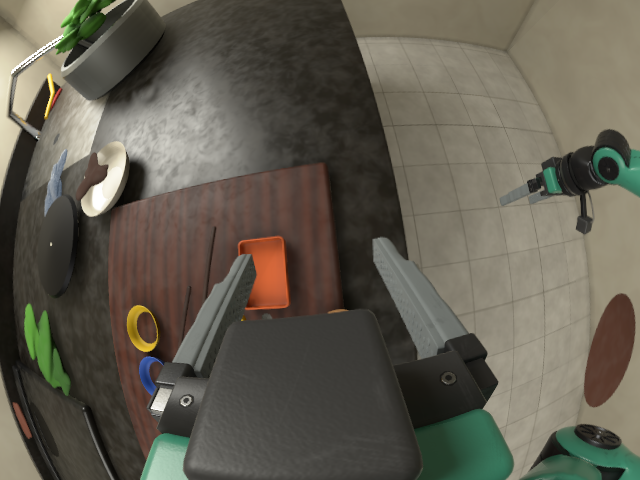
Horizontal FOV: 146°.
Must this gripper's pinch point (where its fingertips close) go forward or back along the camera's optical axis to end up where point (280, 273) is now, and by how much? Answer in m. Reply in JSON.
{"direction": "forward", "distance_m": 0.294}

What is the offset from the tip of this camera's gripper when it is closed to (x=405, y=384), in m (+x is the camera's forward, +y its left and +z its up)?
(-0.117, -0.025, -0.023)

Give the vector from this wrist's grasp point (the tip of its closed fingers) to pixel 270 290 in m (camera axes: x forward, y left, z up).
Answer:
(0.291, 0.088, -0.083)

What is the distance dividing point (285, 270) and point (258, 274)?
0.061 m

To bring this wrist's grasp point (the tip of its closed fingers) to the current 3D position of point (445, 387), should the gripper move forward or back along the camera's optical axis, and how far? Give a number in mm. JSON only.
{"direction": "back", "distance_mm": 120}

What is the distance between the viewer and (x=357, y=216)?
49.6cm

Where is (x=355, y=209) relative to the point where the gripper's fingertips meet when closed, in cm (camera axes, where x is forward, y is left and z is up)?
(33.1, -7.6, 7.3)

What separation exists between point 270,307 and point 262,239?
125 mm

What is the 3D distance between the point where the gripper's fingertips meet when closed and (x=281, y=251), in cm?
30.9

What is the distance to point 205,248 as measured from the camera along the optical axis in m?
0.489

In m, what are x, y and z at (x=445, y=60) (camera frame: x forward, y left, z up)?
(1.518, -1.031, 1.474)

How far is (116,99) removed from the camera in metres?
0.670

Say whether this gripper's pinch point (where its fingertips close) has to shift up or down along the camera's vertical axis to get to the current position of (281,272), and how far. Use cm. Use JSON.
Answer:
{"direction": "down", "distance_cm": 4.9}

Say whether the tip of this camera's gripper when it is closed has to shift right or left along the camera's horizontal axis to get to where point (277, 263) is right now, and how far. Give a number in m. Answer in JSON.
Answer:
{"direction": "left", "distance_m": 0.075}

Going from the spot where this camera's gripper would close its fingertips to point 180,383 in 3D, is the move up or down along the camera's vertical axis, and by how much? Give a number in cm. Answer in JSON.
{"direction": "down", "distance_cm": 2.9}

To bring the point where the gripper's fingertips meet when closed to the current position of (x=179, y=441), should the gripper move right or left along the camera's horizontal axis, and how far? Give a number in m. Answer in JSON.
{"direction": "left", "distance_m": 0.028}

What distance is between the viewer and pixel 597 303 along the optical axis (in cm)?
100.8

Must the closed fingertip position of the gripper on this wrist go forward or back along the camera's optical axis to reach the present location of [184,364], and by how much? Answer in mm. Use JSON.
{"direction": "back", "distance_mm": 97}

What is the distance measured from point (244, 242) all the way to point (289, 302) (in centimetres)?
14.2

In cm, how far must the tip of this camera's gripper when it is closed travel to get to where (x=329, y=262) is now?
29.4
